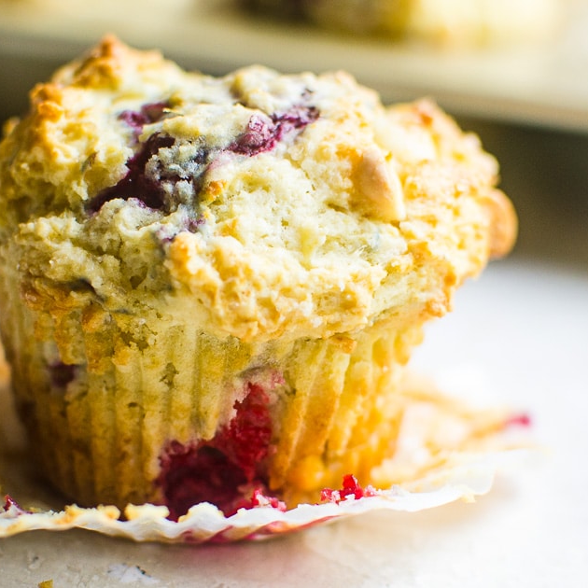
### camera to the crushed berry at muffin base seen at 224,459 distance pls
I need it in millimeters.
221

### Need depth of the muffin seen at 223,274 from the camera. I need it in millimeters.
201

### The crushed berry at muffin base seen at 224,459: how long (millimeters)?
26

### To grasp the muffin seen at 223,274, what opening width is needed (millimeters)?
74

